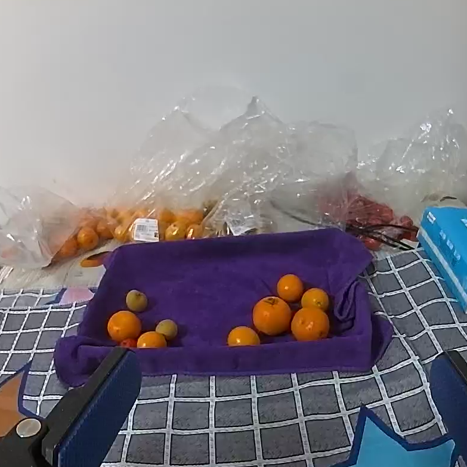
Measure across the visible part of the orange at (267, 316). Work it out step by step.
Actual size ≈ 4.2 cm
Opposite edges: (252, 316), (291, 316)
Size in pixels = 291 - 252 = 39 px
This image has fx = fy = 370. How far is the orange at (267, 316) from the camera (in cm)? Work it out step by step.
Depth = focal length * actual size / size in pixels = 370 * 4.2 / 39 = 39.8 cm
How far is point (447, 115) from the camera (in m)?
0.547
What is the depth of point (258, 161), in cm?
52.3
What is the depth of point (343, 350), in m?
0.355
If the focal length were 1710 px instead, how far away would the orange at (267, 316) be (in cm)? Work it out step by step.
Depth = focal length * actual size / size in pixels = 1710 * 4.2 / 39 = 184.2 cm
